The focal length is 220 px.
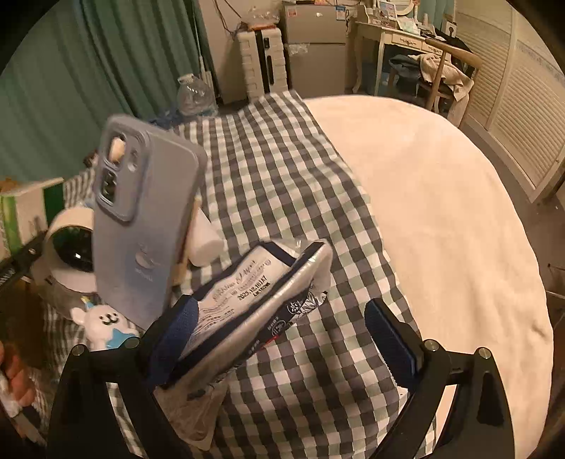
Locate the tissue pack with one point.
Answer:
(254, 300)

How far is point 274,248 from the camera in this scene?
14.2 centimetres

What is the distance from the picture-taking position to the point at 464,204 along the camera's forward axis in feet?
0.564

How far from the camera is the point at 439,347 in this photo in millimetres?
58

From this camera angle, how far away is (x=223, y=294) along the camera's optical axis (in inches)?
5.13

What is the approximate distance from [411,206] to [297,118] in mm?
173

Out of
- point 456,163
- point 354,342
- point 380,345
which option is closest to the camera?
point 380,345

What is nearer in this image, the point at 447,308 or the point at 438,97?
the point at 447,308

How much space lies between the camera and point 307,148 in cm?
22.3

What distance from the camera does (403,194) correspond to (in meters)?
0.185

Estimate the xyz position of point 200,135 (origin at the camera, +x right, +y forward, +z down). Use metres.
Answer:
(-0.112, 0.258, -0.135)

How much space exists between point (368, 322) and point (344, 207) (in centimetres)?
10.3

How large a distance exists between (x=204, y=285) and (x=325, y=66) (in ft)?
5.318

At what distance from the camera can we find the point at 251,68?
103.0 cm

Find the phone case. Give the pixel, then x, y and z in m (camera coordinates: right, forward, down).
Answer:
(145,226), at (-0.081, 0.109, -0.005)

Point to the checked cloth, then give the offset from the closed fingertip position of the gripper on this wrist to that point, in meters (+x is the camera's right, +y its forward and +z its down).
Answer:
[283, 170], offset (-0.001, 0.080, -0.100)

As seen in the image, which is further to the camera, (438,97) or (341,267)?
(438,97)

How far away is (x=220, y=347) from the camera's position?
83 millimetres

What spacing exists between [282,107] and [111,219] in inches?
9.68

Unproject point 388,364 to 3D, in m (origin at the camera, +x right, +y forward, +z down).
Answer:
(0.047, 0.075, 0.058)
